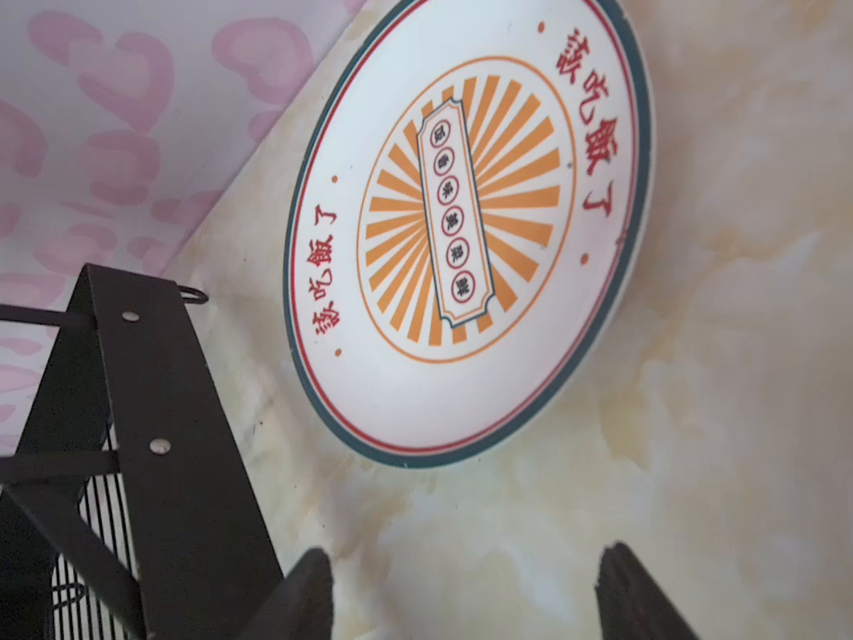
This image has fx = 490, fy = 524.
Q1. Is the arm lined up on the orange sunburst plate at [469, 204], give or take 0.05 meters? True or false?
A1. true

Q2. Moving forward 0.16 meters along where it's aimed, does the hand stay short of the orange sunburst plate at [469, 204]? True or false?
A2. false

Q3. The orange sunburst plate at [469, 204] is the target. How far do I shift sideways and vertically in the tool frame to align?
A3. right: 0.006 meters and up: 0.033 meters

